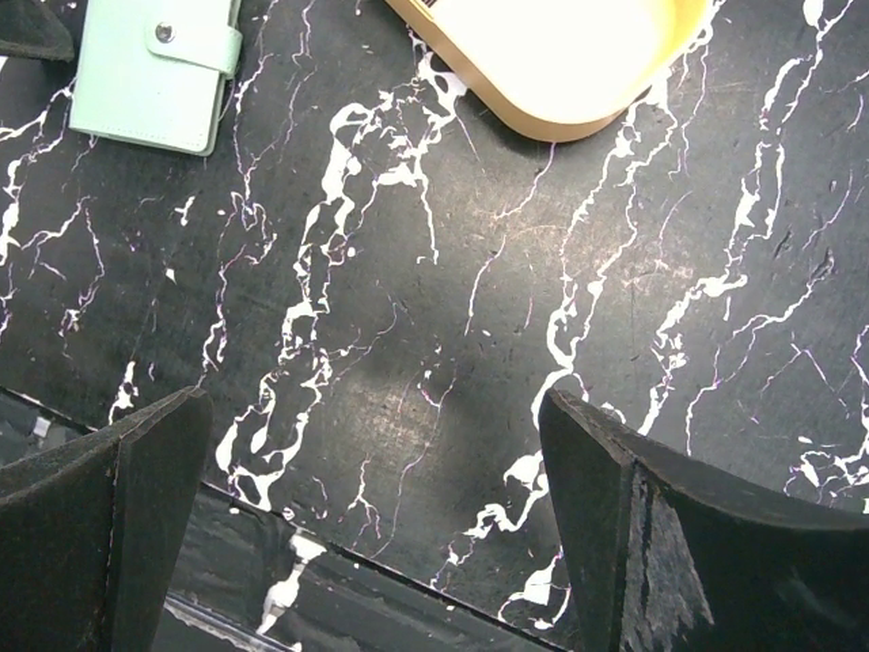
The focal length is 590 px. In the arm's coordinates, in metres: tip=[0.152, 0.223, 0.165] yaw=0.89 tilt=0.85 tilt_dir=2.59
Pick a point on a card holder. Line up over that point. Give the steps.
Card holder: at (163, 44)
Spot straight below the gripper: (427, 357)
Offset right in the picture ≈ -0.127 m
Offset up in the picture ≈ 0.155 m
Picture right, in the arm's axes = (cos(yaw), sin(yaw)) = (cos(0.89), sin(0.89)) = (0.629, 0.777)
Picture up, in the arm's axes = (-sin(yaw), cos(yaw)) = (-0.777, 0.629)
Move = offset right × picture right + offset up × picture up = -0.127 × (0.629, 0.777) + 0.155 × (-0.777, 0.629) = (-0.200, -0.001) m
Target = tip + move = (0.152, 0.223) + (-0.200, -0.001) = (-0.048, 0.222) m
Distance to move = √((-0.200)² + (-0.001)²) = 0.200 m
Lined up already (within 0.02 m)? 0.200 ≥ 0.02, so no
